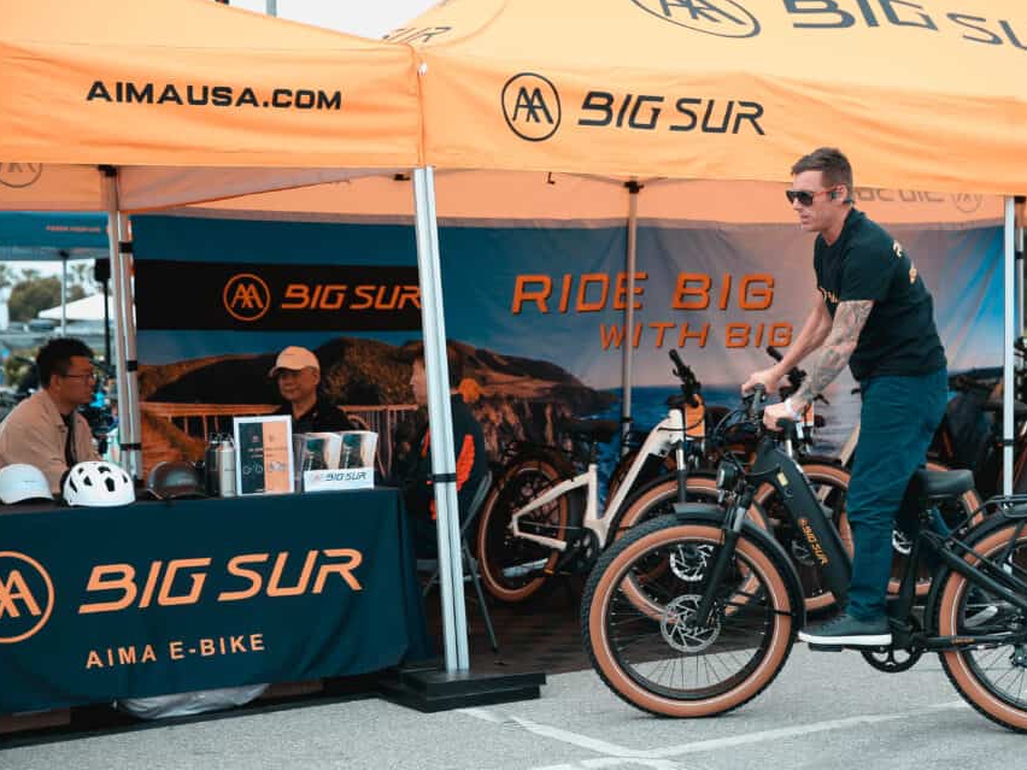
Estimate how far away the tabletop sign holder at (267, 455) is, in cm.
591.0
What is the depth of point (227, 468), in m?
5.85
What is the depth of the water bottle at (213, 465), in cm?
585.2
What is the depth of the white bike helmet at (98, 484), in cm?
560.2
